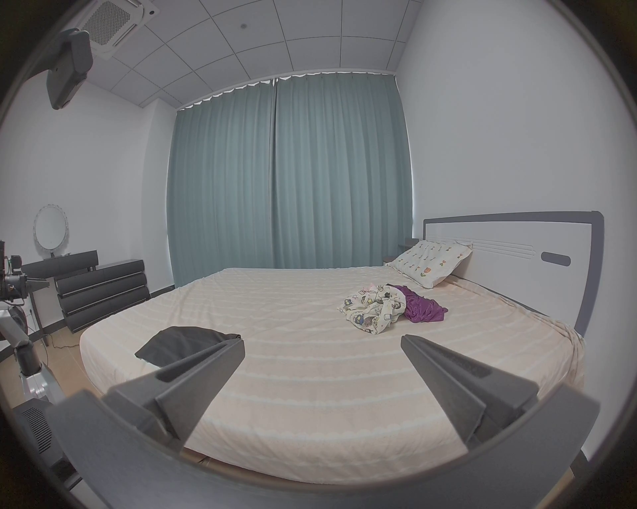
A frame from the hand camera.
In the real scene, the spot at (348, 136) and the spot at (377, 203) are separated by 85.5 centimeters, point to point.
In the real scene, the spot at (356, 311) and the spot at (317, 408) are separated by 42.0 centimeters, point to point.
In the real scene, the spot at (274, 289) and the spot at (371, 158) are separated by 172.5 centimeters, point to point.
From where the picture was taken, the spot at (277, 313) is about 72.5 centimeters away.
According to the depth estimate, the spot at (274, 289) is 104.7 centimeters from the camera.
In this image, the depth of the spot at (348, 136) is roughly 173.2 centimeters.
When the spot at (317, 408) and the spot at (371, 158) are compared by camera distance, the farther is the spot at (371, 158).
